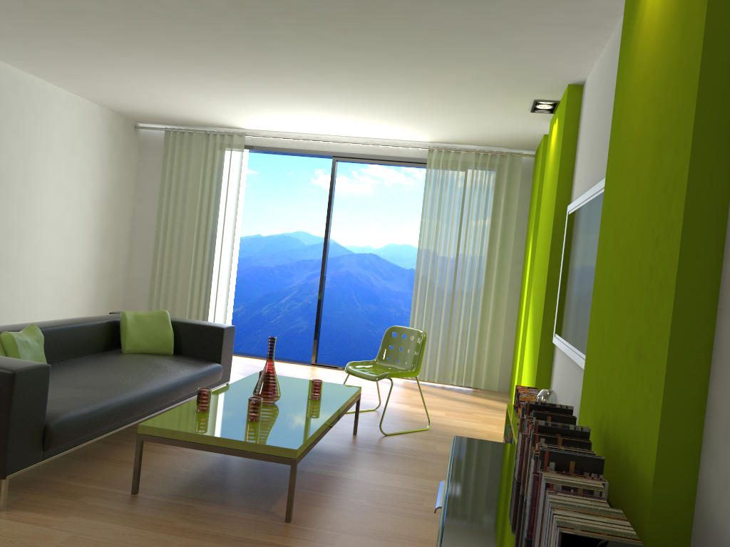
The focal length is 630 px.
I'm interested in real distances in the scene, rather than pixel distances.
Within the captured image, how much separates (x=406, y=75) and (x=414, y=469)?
274cm

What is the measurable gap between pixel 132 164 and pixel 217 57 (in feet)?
11.1

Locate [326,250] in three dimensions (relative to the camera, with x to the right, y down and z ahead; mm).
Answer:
(-441, -268, 7306)

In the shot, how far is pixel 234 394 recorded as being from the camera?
394 cm

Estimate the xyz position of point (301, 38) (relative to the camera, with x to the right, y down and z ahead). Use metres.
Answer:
(-0.40, -1.51, 4.04)

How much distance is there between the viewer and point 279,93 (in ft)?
18.0

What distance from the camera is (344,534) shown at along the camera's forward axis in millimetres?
2889

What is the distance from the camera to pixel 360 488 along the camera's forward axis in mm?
3504

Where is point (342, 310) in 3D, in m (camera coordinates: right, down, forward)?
(-0.48, 0.78, 13.48)

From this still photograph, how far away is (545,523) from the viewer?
1383mm

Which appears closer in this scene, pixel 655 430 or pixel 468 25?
pixel 655 430

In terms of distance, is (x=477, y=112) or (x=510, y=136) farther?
(x=510, y=136)

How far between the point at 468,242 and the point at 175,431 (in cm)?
448

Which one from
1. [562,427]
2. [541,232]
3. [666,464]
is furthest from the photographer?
[541,232]

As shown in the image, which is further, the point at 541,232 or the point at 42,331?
the point at 541,232

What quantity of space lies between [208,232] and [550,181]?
4.10 metres

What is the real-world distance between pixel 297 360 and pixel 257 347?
6.05 m

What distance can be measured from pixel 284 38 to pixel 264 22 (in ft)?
0.85

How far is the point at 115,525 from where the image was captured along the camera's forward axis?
8.97 ft

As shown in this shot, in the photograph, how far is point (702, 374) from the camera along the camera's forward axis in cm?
156

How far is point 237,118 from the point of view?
673 centimetres

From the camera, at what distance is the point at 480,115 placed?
5.51 meters

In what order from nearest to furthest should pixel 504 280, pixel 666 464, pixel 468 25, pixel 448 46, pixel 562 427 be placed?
pixel 666 464 < pixel 562 427 < pixel 468 25 < pixel 448 46 < pixel 504 280
